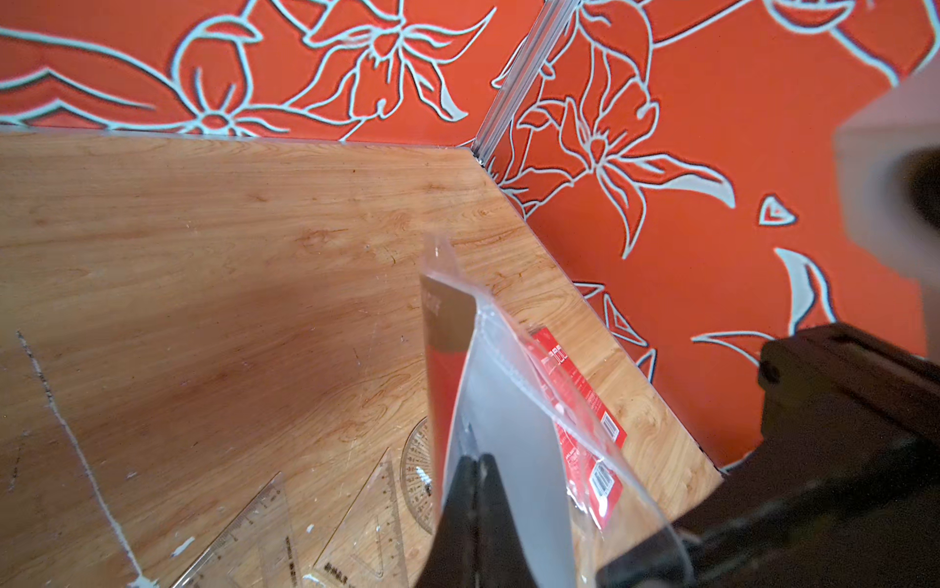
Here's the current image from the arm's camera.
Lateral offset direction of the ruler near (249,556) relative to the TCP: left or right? left
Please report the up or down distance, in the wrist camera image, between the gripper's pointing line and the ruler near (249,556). 14.9 centimeters down
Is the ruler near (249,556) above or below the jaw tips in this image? below
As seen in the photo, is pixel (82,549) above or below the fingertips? below
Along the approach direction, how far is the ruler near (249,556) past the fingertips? 5.0 centimeters
